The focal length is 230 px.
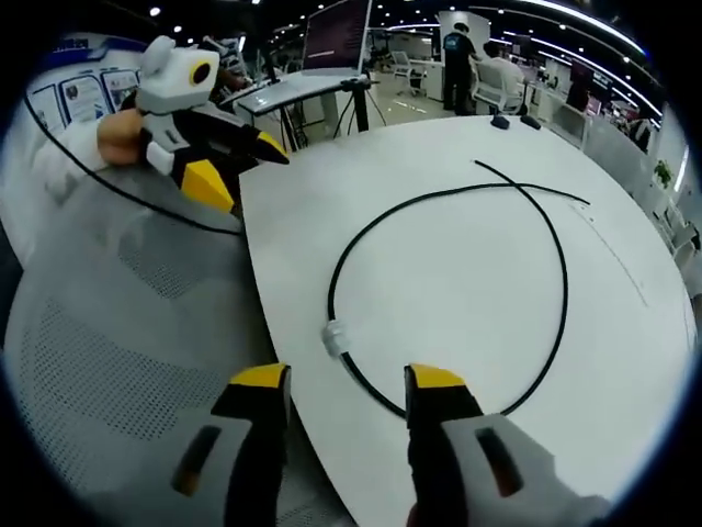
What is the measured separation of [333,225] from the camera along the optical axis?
31.3 centimetres

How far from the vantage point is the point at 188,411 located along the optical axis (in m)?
0.122

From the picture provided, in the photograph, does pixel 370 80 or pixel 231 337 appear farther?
pixel 370 80

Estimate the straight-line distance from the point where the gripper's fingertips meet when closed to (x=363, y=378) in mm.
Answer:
71

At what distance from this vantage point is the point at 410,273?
9.93 inches

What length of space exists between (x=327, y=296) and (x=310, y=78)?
0.595 metres

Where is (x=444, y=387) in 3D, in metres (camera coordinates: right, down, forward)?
(0.040, 0.052, 0.083)

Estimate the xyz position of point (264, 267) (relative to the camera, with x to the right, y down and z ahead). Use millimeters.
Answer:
(-110, 4, 281)

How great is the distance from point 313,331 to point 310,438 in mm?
108

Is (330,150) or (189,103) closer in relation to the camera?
(189,103)

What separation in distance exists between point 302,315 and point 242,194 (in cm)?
29.2

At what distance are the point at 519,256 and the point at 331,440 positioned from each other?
0.303 m

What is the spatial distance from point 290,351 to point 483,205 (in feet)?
1.098

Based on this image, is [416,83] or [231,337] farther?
[416,83]

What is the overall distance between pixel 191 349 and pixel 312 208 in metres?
0.257

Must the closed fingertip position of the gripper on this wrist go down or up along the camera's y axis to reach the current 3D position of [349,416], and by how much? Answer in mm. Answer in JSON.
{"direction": "down", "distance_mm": 71}

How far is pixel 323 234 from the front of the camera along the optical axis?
305 millimetres

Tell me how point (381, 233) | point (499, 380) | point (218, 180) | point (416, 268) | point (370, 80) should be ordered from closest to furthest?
point (218, 180) → point (499, 380) → point (416, 268) → point (381, 233) → point (370, 80)

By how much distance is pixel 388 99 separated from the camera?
3263 mm

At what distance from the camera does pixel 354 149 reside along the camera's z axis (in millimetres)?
450

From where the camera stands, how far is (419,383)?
87 mm

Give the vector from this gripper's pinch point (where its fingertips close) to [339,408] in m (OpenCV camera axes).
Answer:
(-0.014, 0.065, 0.049)

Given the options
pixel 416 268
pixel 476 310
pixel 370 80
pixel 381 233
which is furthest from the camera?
pixel 370 80

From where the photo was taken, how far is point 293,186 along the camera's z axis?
388mm

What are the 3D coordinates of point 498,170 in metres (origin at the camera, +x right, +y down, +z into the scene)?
(0.299, -0.190, 0.372)

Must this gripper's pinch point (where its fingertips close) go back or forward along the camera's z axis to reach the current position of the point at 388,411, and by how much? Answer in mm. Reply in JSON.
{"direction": "forward", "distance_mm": 43}

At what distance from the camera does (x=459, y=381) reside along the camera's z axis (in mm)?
85
